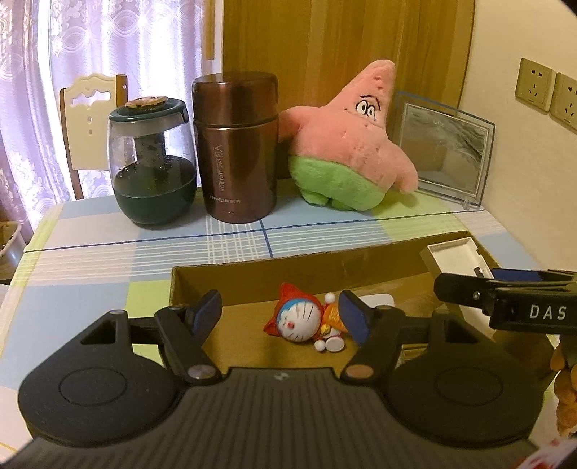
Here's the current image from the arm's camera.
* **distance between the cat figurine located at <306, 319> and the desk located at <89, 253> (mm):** 293
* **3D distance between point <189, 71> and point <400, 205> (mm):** 1053
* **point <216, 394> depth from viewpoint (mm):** 51
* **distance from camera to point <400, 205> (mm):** 425
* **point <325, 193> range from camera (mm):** 379
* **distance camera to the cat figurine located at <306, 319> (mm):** 208
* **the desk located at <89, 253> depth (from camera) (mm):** 294
